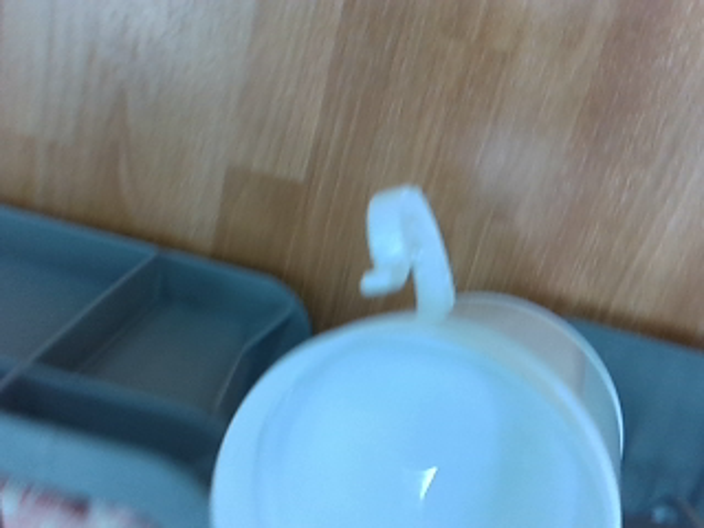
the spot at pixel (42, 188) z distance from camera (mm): 241
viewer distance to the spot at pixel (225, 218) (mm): 240
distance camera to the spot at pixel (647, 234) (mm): 230
